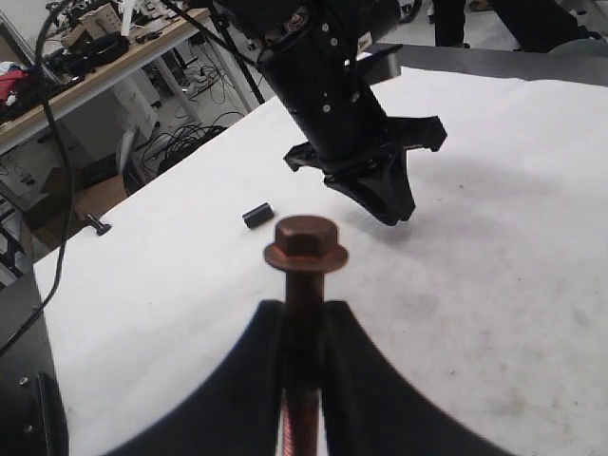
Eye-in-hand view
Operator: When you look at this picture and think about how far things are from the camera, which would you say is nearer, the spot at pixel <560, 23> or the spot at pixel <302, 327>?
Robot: The spot at pixel <302, 327> is nearer the lens.
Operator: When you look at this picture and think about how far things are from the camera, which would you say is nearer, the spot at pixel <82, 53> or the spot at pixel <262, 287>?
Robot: The spot at pixel <262, 287> is nearer the lens.
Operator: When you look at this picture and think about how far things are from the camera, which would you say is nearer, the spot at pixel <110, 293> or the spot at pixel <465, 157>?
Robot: The spot at pixel <465, 157> is nearer the lens.
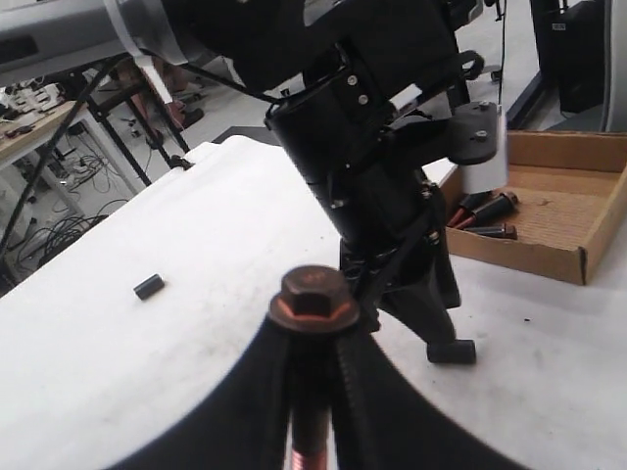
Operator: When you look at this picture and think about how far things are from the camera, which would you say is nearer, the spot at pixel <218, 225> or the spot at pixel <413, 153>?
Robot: The spot at pixel <413, 153> is nearer the lens.
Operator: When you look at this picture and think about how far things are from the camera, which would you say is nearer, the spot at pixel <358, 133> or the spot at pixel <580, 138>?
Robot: The spot at pixel <358, 133> is nearer the lens.
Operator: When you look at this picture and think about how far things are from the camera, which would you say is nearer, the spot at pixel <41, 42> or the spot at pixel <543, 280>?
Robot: The spot at pixel <41, 42> is nearer the lens.
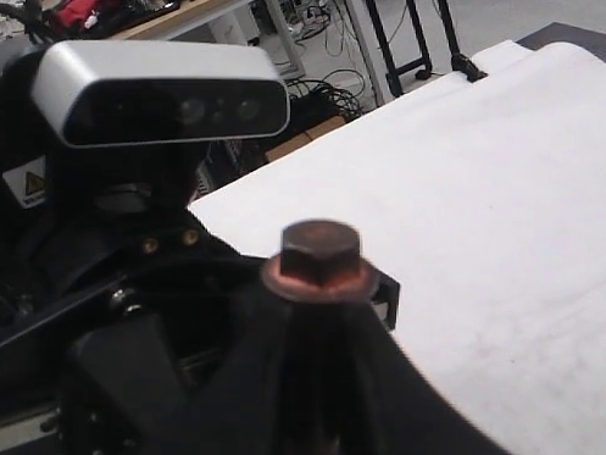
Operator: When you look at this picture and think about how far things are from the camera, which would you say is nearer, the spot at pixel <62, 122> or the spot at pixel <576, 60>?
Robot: The spot at pixel <62, 122> is nearer the lens.
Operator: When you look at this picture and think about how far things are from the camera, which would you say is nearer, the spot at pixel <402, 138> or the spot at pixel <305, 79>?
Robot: The spot at pixel <402, 138> is nearer the lens.
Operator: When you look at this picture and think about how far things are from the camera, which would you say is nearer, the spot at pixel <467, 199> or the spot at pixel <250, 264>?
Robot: The spot at pixel <250, 264> is nearer the lens.
